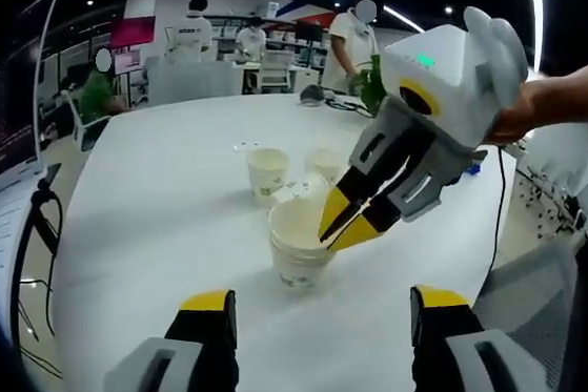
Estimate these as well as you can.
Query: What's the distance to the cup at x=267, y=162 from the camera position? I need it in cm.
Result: 36.8 centimetres
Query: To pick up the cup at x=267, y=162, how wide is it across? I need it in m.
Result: 0.060 metres
